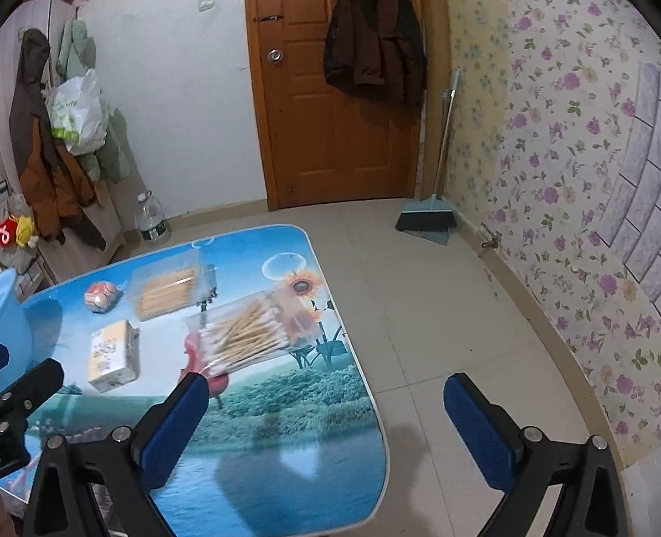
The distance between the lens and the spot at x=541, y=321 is 2.6 feet.
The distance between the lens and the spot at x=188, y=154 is 4.0 feet.
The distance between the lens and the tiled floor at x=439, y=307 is 3.0 feet.
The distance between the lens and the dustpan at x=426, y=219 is 4.1 feet.
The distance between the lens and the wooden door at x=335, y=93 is 3.9 feet.
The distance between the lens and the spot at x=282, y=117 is 4.0 feet.
